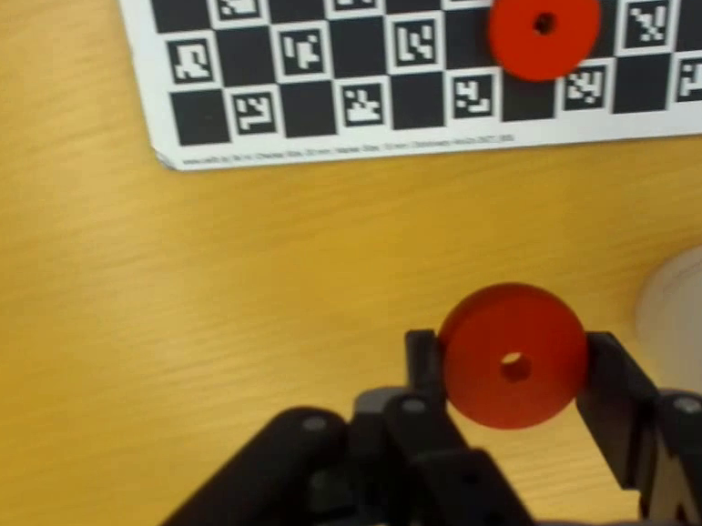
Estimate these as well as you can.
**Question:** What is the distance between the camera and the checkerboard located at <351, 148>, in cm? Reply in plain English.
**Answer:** From where the picture was taken, the checkerboard located at <351, 148> is about 25 centimeters away.

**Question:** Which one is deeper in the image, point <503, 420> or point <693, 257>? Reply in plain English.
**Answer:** Of point <693, 257> and point <503, 420>, the more remote from the camera is point <693, 257>.

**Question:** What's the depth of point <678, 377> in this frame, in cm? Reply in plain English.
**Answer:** Along the camera's viewing axis, point <678, 377> is 21 centimeters out.

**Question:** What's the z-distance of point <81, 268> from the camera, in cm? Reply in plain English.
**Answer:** The range from the camera to point <81, 268> is 28 centimeters.

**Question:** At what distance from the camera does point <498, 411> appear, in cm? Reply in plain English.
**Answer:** The depth of point <498, 411> is 16 centimeters.

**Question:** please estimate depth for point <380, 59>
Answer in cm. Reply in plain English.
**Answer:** The range from the camera to point <380, 59> is 24 centimeters.

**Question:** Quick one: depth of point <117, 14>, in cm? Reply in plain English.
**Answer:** The camera is separated from point <117, 14> by 25 centimeters.

